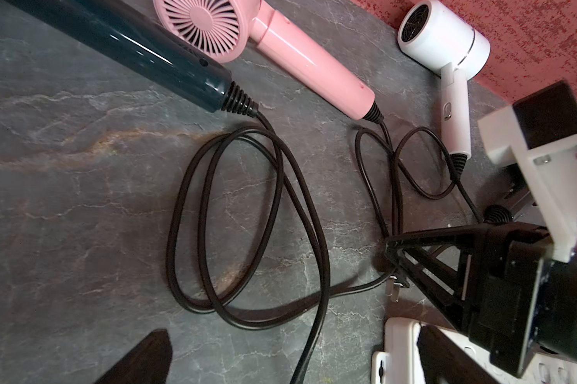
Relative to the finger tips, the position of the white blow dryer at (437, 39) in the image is higher.
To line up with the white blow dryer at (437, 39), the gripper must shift right.
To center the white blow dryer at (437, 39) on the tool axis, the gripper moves 18.9 cm right and 10.0 cm up.
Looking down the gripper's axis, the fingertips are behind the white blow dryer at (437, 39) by 32.8 cm.
